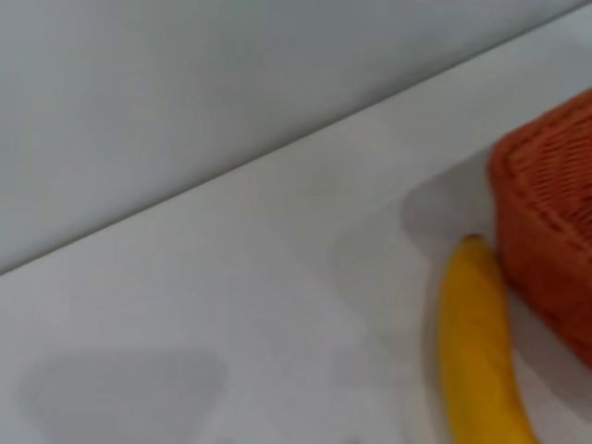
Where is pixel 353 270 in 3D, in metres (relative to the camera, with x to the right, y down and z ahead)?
(0.042, 0.030, 0.371)

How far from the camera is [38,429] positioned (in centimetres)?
30.4

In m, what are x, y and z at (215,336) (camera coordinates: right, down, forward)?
(-0.045, 0.067, 0.339)

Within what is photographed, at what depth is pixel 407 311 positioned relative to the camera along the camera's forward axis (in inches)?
14.08

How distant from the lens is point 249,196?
1.303 ft

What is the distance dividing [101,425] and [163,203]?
0.489 feet

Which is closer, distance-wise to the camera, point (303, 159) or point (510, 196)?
point (510, 196)

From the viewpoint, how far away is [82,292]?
13.72 inches

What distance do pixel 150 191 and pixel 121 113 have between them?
75mm

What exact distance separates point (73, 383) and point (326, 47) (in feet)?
0.88

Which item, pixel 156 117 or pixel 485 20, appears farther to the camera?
pixel 485 20

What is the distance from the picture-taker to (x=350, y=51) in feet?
1.34

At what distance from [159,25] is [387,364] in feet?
0.76

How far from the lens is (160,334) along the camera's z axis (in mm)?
338

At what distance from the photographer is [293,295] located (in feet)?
1.17

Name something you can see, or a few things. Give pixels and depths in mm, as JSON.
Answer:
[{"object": "banana", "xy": [475, 351], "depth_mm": 311}]

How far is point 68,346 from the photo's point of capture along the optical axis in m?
0.33
